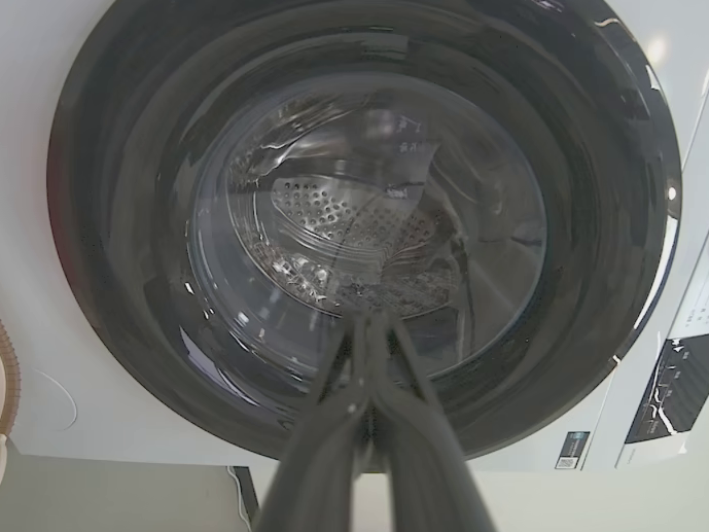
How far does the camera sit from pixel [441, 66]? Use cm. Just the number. 35.8
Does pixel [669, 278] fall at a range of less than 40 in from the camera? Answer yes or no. Yes.
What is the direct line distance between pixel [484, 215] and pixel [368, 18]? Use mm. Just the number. 186
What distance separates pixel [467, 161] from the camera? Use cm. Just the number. 41.3
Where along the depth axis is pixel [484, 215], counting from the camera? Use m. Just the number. 0.437
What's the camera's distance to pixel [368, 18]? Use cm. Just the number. 34.0
